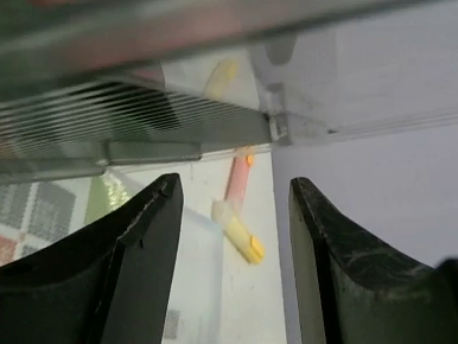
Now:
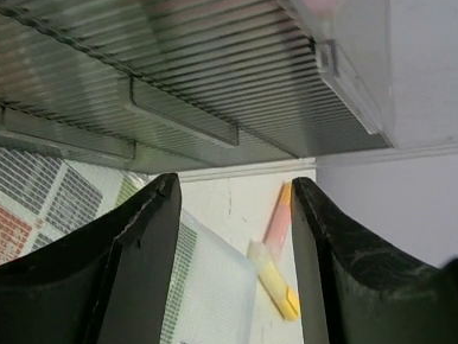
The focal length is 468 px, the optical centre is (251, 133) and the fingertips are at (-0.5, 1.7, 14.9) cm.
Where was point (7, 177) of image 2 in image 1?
out of view
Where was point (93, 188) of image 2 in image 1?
[65, 191]
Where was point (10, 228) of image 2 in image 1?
out of view
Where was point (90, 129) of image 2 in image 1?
[62, 159]
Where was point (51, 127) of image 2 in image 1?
[26, 164]
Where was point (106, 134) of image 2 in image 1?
[76, 159]
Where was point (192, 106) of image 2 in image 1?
[159, 141]
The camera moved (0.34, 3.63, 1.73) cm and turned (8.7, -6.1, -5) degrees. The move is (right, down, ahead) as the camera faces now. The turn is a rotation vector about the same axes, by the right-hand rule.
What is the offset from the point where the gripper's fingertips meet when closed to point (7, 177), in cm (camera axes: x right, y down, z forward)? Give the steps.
Match in image 1: out of view, so can't triangulate
Depth by eye ≈ 20.4 cm
Right of the camera = (x − centre x) × depth ÷ focal length = (7 − 251) × 20.4 ÷ 468 = -10.6 cm
Down from the camera = (y − centre y) × depth ÷ focal length = (177 − 133) × 20.4 ÷ 468 = 1.9 cm
From the fingertips = (right, down, depth) − fingertips = (-10.6, 1.9, 20.4) − (-0.5, 1.7, 14.9) = (-10.1, 0.2, 5.5) cm
If I closed now, would that point be between the fingertips? no
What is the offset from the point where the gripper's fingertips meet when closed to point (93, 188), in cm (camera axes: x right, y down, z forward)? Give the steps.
Match in image 1: (65, 191)
Lens distortion: small
Without the rotation = (65, 191) rotated by (-8.7, 6.1, 5) degrees = (109, 247)
Shift in y = 247 − 188 = 59 px
Pixels from centre = 247 − 133 = 114 px
Depth = (focal length × move down − pixels from centre × move ahead) ÷ shift = (468 × 3.63 − 114 × 1.73) ÷ 59 = (1698.84 − 197.22) ÷ 59 = 1501.62 ÷ 59 = 25.5 cm
Right of the camera = (x − centre x) × depth ÷ focal length = (93 − 251) × 25.5 ÷ 468 = -8.6 cm
Down from the camera = (y − centre y) × depth ÷ focal length = (188 − 133) × 25.5 ÷ 468 = 3.0 cm
From the fingertips = (right, down, depth) − fingertips = (-8.6, 3.0, 25.5) − (-0.5, 1.7, 14.9) = (-8.1, 1.3, 10.6) cm
If I closed now, would that point be between the fingertips? no
